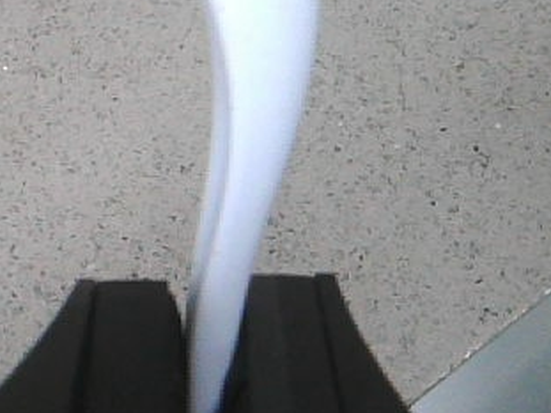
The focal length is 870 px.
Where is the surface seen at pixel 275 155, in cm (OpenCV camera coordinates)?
(0.0, -0.6, 10.4)

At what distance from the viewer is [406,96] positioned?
1.310 feet

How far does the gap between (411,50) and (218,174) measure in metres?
0.320

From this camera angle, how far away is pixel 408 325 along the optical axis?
14.12 inches

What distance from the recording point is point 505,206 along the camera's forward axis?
38.2cm

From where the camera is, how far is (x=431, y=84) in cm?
40.3

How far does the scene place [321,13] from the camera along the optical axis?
1.360 feet

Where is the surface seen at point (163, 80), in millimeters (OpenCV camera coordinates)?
(-51, -57, 393)

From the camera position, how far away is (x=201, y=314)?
102 millimetres

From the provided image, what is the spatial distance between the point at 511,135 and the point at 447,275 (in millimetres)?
73

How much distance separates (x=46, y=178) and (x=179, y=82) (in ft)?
0.244

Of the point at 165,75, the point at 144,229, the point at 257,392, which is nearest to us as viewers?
the point at 257,392

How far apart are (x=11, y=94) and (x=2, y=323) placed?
104mm

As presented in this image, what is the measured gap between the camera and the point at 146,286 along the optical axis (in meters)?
0.108

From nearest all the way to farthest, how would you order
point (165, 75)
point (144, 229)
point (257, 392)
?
1. point (257, 392)
2. point (144, 229)
3. point (165, 75)

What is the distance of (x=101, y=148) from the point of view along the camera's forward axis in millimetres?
378

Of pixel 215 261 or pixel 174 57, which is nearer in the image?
pixel 215 261

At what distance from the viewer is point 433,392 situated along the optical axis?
0.352m

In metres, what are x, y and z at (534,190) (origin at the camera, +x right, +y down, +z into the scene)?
(0.110, -0.007, 0.386)

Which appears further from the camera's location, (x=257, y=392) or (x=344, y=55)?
(x=344, y=55)

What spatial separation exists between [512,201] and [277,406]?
1.026 feet

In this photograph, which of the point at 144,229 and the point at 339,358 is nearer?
the point at 339,358

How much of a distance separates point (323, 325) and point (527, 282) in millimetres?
286
